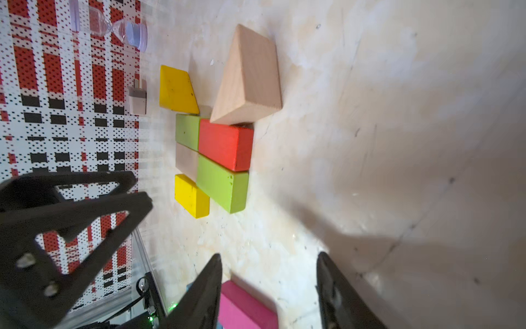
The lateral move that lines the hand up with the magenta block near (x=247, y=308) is 1.3 cm to the left.
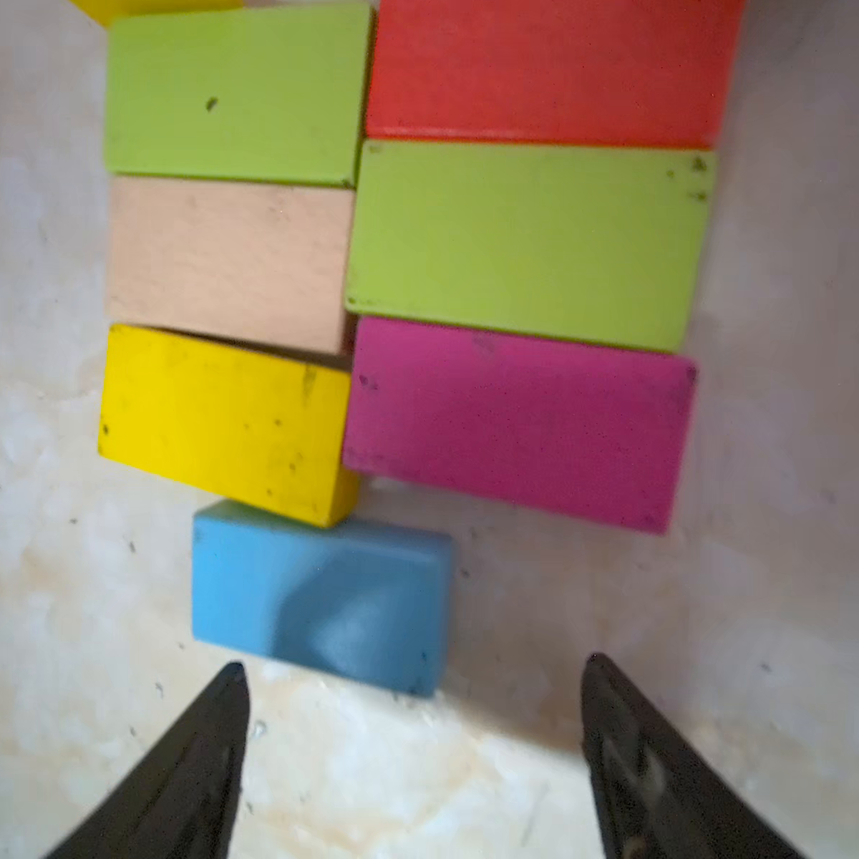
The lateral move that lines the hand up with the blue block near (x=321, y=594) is 1.9 cm to the left.
